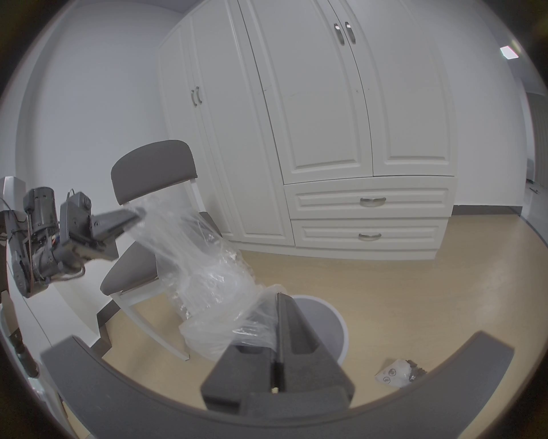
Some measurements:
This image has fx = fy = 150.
Is the spot at pixel (291, 247) less than 400 mm from the camera? No.
Any idea how far the spot at pixel (161, 175) is from the spot at pixel (176, 137) in mm? Roughly 527 mm.
If I drew a straight line from the spot at pixel (357, 314) to the spot at pixel (238, 109), how long would it be in mm? Roughly 1036 mm.
Give the depth of the spot at pixel (238, 109) relative to the camera. Measure in mm. Roughly 602 mm.
Depth check: is the spot at pixel (357, 314) in front of the spot at pixel (249, 203) from the camera's point of view? Yes.
Looking at this photo, what's the depth of the spot at pixel (176, 137) in mm? Roughly 832 mm.
In this photo, does the spot at pixel (161, 175) lie less than 200 mm from the point the shot was taken from? No.
